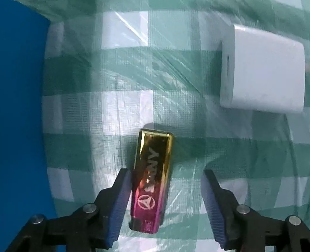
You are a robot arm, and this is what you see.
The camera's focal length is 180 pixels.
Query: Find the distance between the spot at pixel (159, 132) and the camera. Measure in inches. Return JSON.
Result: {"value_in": 4.4}
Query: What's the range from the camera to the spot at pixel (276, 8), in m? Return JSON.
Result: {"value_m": 0.096}
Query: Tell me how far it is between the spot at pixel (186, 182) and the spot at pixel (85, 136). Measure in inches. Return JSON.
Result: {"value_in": 3.1}
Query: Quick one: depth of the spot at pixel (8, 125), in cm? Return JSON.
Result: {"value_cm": 9.0}
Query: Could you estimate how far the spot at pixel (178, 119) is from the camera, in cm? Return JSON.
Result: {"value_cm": 11.8}
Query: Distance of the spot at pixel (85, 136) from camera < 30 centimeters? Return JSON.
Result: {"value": true}
